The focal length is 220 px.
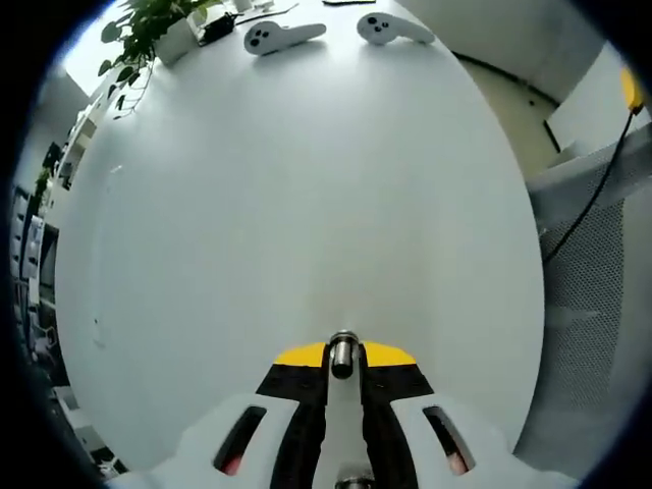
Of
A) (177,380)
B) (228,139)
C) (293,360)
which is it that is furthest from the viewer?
(228,139)

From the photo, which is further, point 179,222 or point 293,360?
point 179,222

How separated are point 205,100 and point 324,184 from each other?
0.797ft

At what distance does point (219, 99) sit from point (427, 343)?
357 mm

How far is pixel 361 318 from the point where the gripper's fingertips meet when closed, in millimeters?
27

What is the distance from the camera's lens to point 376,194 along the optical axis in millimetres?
163

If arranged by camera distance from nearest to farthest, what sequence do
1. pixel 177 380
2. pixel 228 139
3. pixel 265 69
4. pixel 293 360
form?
pixel 293 360 → pixel 177 380 → pixel 228 139 → pixel 265 69

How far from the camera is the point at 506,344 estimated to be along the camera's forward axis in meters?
0.13

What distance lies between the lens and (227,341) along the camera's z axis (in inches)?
5.66

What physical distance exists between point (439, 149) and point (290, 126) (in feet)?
0.47

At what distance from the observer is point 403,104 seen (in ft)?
0.60

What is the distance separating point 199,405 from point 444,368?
0.22 metres

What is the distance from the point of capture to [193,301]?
151 mm

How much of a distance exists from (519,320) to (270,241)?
0.741ft

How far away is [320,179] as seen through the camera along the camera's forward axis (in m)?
0.17

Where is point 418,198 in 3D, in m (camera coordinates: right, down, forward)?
(0.061, -0.040, 0.162)

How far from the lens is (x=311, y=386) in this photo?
0.07m

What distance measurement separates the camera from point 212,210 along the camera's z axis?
16.7cm

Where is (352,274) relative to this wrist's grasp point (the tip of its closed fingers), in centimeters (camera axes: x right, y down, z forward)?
(1.1, -3.2, 2.7)

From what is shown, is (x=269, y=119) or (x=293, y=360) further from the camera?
(x=269, y=119)

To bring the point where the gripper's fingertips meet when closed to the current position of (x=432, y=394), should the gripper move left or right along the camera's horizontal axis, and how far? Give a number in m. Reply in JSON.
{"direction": "right", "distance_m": 0.034}

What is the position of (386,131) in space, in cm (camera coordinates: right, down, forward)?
(4.2, -10.8, 17.6)

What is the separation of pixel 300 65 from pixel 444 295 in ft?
1.04

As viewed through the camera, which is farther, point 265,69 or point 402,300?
point 265,69

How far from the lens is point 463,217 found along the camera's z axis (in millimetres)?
157

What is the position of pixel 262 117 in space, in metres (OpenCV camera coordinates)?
(-0.083, -0.138, 0.187)

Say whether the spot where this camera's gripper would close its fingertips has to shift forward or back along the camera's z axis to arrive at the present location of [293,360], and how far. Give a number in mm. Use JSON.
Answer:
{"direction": "back", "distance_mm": 37}
